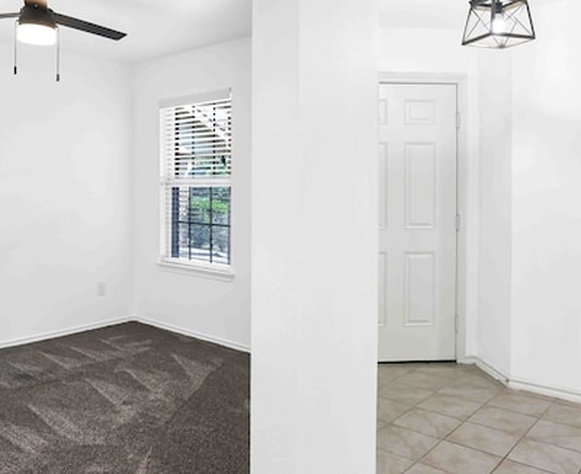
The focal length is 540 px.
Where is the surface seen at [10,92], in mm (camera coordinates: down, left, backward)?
(-1196, 2277, -4604)

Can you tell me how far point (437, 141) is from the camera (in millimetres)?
3960

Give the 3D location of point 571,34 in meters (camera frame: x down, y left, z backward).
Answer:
(-1.24, -1.72, -3.11)

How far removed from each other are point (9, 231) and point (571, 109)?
4.37 m

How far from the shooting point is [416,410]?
323 centimetres

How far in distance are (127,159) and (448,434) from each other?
12.8 feet

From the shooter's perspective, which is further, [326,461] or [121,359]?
[121,359]

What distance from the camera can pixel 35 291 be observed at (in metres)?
4.87

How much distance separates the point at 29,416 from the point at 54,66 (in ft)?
9.64

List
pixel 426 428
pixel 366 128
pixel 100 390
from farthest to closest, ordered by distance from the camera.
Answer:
pixel 100 390 > pixel 426 428 > pixel 366 128

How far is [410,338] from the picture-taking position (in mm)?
4110

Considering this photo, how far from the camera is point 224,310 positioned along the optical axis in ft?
15.4

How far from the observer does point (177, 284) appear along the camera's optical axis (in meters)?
5.09

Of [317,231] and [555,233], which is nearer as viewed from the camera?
[317,231]

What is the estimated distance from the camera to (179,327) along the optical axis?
511cm

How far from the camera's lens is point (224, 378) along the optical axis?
3898 millimetres

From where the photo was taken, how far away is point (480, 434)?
114 inches

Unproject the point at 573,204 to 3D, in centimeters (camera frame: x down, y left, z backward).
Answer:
(-20, -174, -321)

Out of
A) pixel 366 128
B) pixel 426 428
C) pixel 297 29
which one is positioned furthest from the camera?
pixel 426 428

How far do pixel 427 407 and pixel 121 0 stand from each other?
3154mm

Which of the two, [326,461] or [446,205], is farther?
[446,205]

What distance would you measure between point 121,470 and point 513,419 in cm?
206

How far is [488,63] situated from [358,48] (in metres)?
2.03
